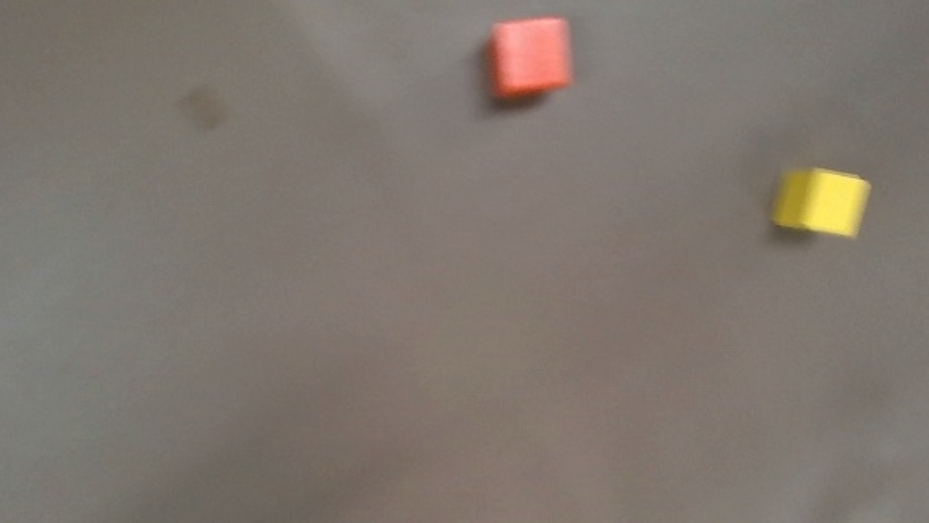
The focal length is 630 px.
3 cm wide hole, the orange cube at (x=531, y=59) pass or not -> no
